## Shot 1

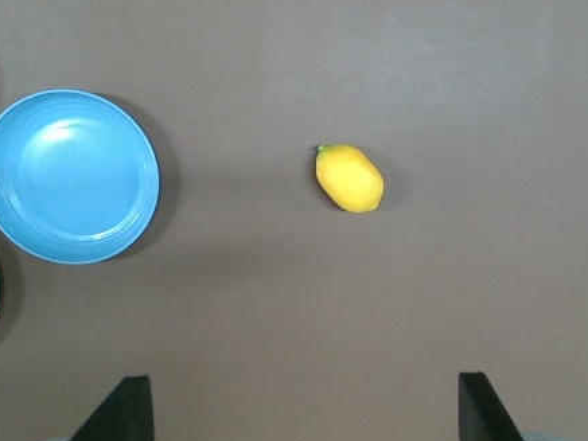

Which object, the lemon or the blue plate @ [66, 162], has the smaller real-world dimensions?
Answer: the lemon
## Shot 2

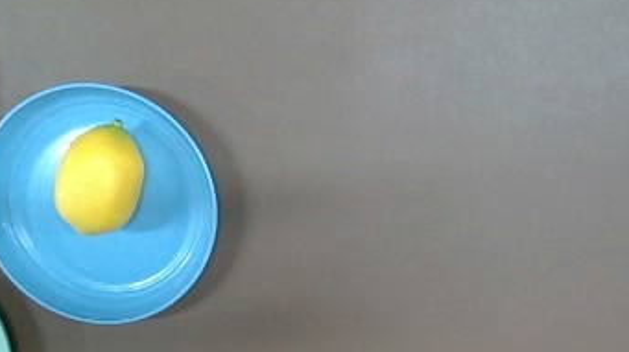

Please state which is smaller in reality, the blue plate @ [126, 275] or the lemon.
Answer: the lemon
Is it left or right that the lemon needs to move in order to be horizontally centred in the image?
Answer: right
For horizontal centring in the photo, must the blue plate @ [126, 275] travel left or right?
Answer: right
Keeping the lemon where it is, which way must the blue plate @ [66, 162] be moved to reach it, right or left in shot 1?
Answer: right
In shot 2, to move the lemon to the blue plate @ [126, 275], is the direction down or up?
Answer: down
